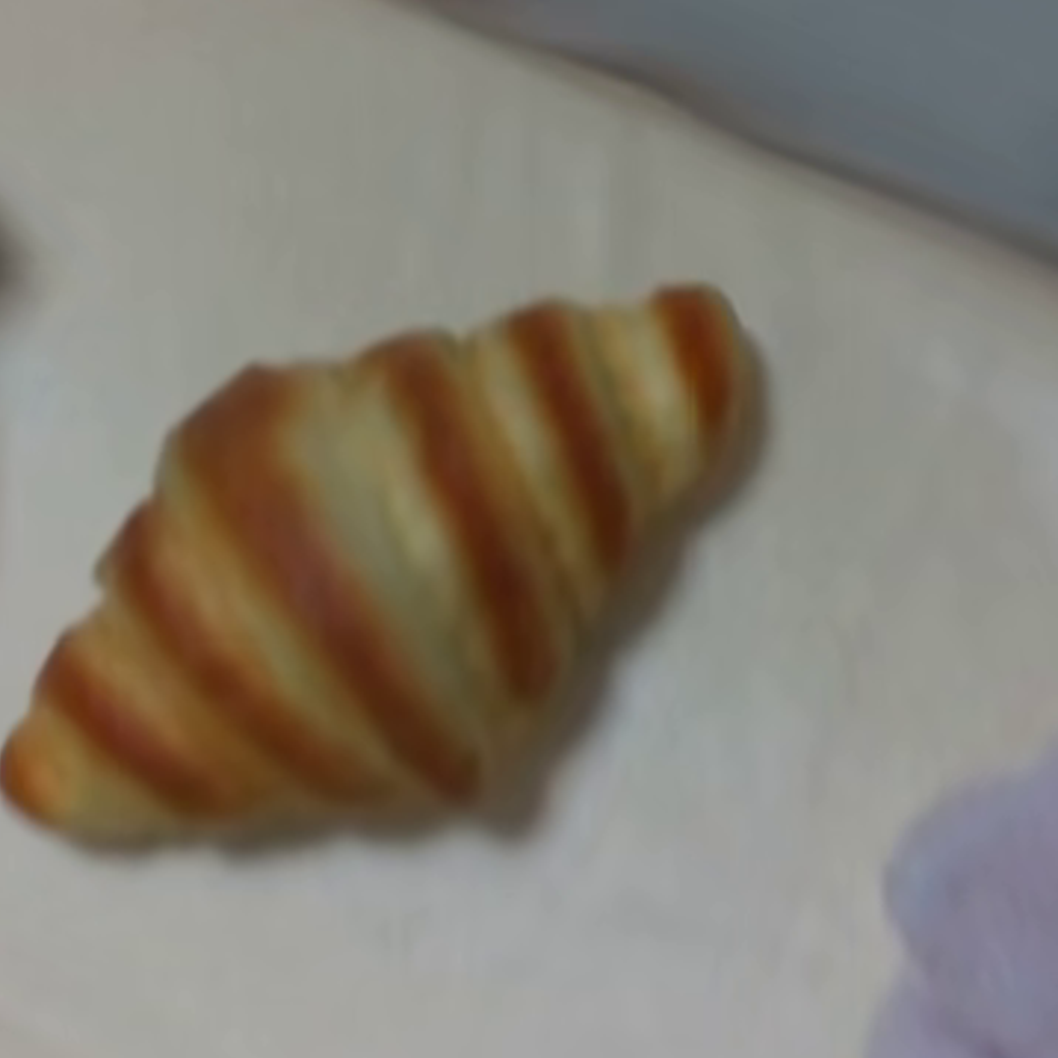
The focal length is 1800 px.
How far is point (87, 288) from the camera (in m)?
0.36
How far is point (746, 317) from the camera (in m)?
0.35
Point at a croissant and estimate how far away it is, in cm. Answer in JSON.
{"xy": [400, 571], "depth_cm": 29.3}
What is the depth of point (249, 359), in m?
0.36
